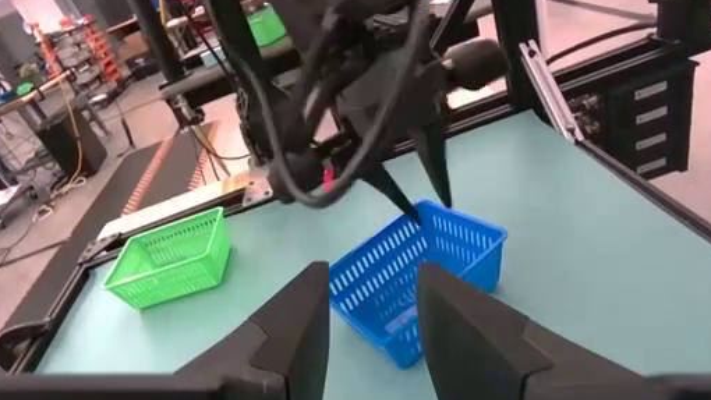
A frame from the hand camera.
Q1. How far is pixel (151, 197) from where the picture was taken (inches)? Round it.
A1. 121

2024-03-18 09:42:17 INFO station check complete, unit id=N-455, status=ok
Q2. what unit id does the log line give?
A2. the unit id is N-455.

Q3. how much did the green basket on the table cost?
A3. i can't tell its price from a photo.

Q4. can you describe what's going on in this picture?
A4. a robot workspace with a pale green-blue tabletop is seen from just behind a pair of dark gripper fingers. another black robot arm reaches down to a blue plastic basket, and a green basket sits off to the left. behind the table there's a cluttered room with equipment and cables on the floor.

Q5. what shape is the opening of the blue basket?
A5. it's roughly rectangular.

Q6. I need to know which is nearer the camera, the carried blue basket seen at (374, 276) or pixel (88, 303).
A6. carried blue basket seen at (374, 276)

